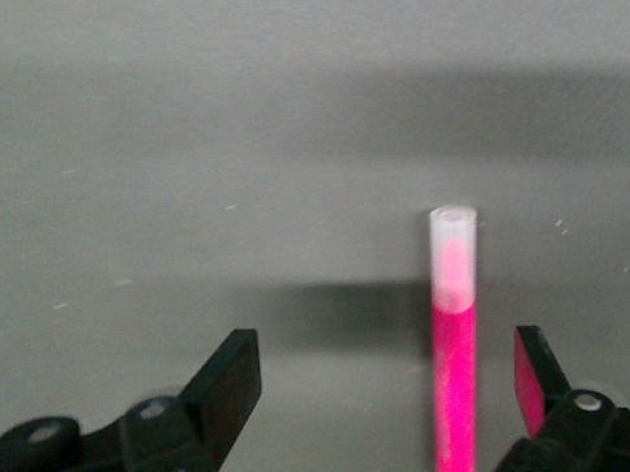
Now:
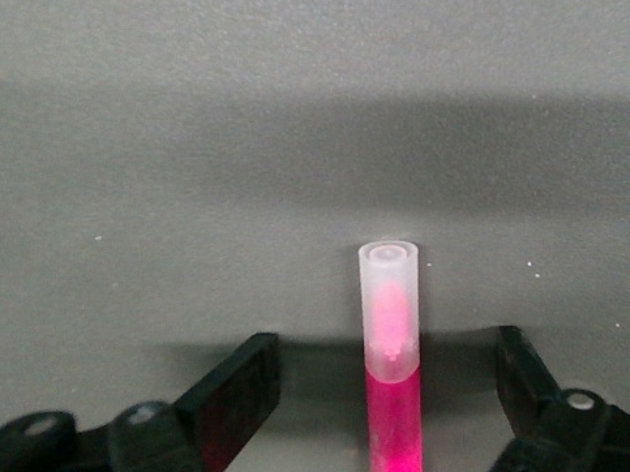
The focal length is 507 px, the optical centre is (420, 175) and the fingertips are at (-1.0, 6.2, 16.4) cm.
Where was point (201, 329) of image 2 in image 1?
[294, 273]
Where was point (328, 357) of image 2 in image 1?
[402, 295]
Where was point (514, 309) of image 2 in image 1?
[546, 260]
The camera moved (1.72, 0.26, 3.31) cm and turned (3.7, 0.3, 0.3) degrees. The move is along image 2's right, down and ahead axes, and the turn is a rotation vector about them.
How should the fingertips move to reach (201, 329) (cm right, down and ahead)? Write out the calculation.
In image 1: (294, 273)
Lens distortion: small
Corrected for the turn = (294, 273) rotated by (-3.7, -0.3, -0.3) degrees = (290, 308)
Parallax in x = 290 − 201 = 89 px
Pixels from centre = 290 − 420 = -130 px
Depth = (focal length × move right − pixels from centre × move ahead) / parallax = (507 × 1.72 − (-130) × 3.31) / 89 = (872.04 − (-430.3)) / 89 = 1302.34 / 89 = 14.6 cm
Right of the camera = (x − centre x) × depth / focal length = (201 − 420) × 14.6 / 507 = -6.3 cm
Down from the camera = (y − centre y) × depth / focal length = (329 − 175) × 14.6 / 507 = 4.4 cm
From the fingertips = (right, down, depth) − fingertips = (-6.3, 4.4, 14.6) − (-1.0, 6.2, 16.4) = (-5.3, -1.8, -1.8) cm
Between the fingers? no
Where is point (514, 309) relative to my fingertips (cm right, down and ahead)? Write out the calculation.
In image 1: (546, 260)
Lens distortion: small
Corrected for the turn = (546, 260) rotated by (-3.7, -0.3, -0.3) degrees = (545, 293)
Parallax in x = 545 − 514 = 31 px
Pixels from centre = 545 − 420 = 125 px
Depth = (focal length × move right − pixels from centre × move ahead) / parallax = (507 × 1.72 − 125 × 3.31) / 31 = (872.04 − 413.75) / 31 = 458.29 / 31 = 14.8 cm
Right of the camera = (x − centre x) × depth / focal length = (514 − 420) × 14.8 / 507 = 2.7 cm
Down from the camera = (y − centre y) × depth / focal length = (309 − 175) × 14.8 / 507 = 3.9 cm
From the fingertips = (right, down, depth) − fingertips = (2.7, 3.9, 14.8) − (-1.0, 6.2, 16.4) = (3.7, -2.3, -1.6) cm
Between the fingers? no
